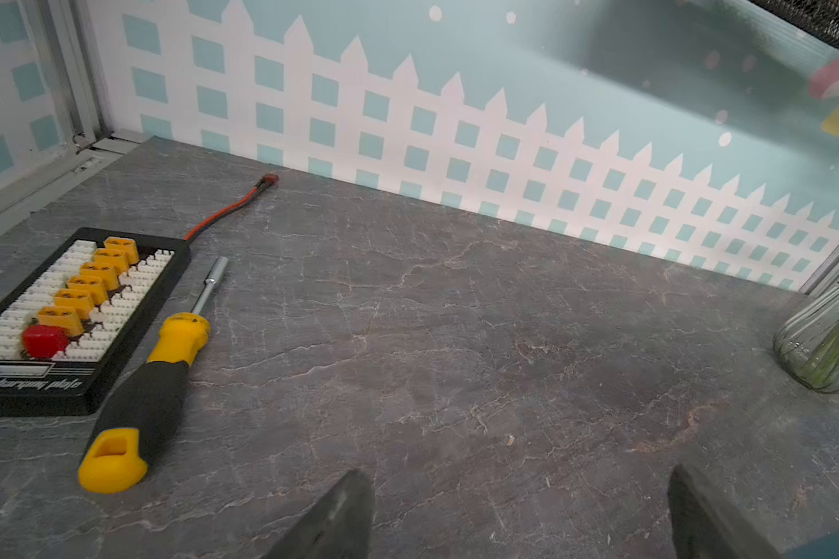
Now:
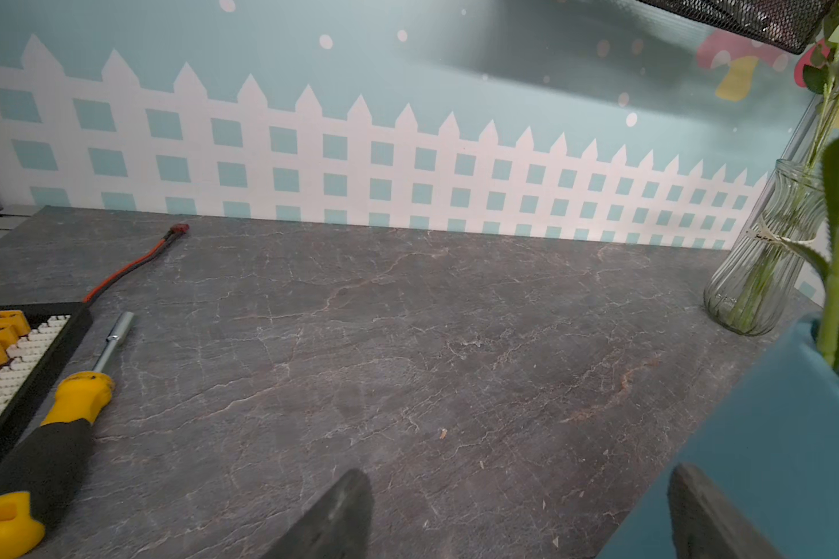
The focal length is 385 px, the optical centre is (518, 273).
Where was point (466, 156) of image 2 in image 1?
[548, 150]
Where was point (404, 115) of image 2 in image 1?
[496, 100]
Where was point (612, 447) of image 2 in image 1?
hidden
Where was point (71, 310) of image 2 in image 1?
[174, 246]
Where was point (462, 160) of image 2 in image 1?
[543, 154]
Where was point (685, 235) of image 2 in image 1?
[753, 268]
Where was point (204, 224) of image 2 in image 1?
[291, 178]
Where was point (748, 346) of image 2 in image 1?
[818, 404]
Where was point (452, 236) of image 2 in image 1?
[521, 229]
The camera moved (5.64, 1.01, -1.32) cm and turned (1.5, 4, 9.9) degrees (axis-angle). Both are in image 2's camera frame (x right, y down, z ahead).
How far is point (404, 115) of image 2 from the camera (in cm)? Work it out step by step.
In image 1: (496, 100)
Lens distortion: small, but non-square pixels can throw off triangulation
Depth ~ 52.9 cm
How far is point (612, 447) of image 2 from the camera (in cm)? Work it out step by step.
In image 1: hidden, so can't triangulate
Depth ~ 34.2 cm
